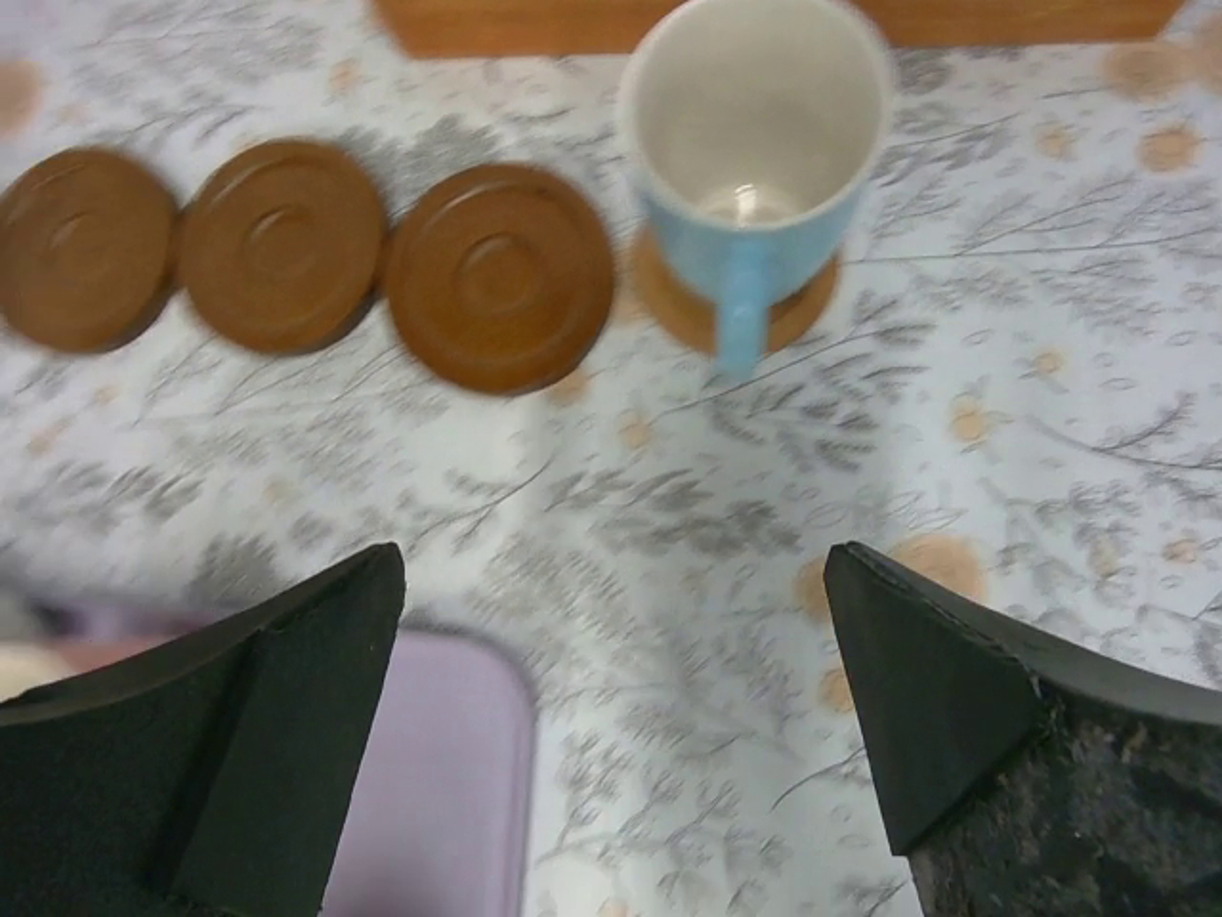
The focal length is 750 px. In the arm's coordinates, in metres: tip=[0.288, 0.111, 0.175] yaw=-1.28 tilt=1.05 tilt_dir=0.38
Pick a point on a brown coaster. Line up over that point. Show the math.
Brown coaster: pixel (86, 218)
Going straight down, the gripper lands at: (679, 580)
Gap right in the picture ~ -0.297 m
Gap up in the picture ~ 0.181 m
Picture right, in the arm's axes = (cos(yaw), sin(yaw)) = (cos(-1.28), sin(-1.28)) = (0.287, -0.958)
Picture up, in the arm's axes = (-sin(yaw), cos(yaw)) = (0.958, 0.287)
Move = gap right * picture right + gap up * picture up = -0.297 * (0.287, -0.958) + 0.181 * (0.958, 0.287) = (0.088, 0.336) m
Goal = tip + move = (0.288, 0.111) + (0.088, 0.336) = (0.376, 0.447) m
Distance to move = sqrt(0.088**2 + 0.336**2) = 0.347 m
Lined up already (within 0.02 m)? 0.347 >= 0.02, so no
